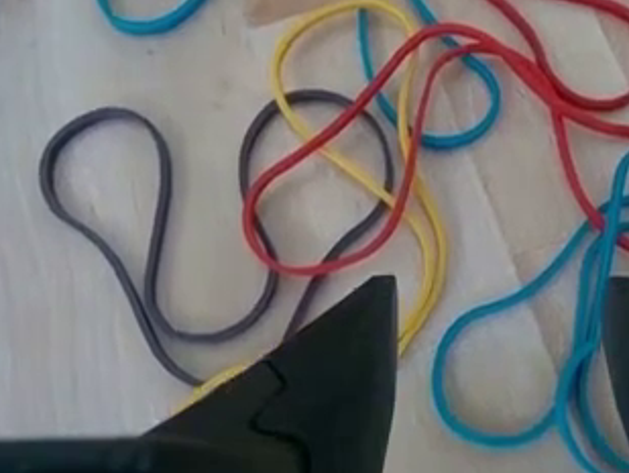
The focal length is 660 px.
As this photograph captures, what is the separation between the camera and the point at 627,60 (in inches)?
6.24

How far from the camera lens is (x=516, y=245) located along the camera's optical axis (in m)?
0.15

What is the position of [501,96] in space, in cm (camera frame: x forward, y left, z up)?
(16.1, -4.7, 3.5)

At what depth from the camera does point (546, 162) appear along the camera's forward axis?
15.5 cm

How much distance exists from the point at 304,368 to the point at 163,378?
0.294ft

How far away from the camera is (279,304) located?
0.16m

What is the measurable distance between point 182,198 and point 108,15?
0.180 ft

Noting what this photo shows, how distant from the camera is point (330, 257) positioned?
0.513 ft

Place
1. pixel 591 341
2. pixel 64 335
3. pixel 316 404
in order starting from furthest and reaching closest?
pixel 64 335, pixel 591 341, pixel 316 404

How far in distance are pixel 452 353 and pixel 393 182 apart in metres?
0.04

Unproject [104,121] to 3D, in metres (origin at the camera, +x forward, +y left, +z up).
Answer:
(0.175, 0.051, 0.029)

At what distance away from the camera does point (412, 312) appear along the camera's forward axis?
5.92 inches

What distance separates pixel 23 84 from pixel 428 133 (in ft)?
0.34

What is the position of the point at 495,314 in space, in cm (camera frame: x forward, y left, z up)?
(14.8, -4.2, -1.8)

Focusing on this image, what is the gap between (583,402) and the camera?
0.458ft

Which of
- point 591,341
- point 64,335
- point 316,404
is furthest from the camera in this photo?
point 64,335

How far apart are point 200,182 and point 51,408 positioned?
0.192 ft

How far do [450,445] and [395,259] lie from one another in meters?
0.04

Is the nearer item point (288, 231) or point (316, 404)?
point (316, 404)

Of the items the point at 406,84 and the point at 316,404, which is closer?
the point at 316,404

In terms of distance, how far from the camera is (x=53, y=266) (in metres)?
0.17

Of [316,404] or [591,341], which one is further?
[591,341]

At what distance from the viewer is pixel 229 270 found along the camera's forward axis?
0.527 ft
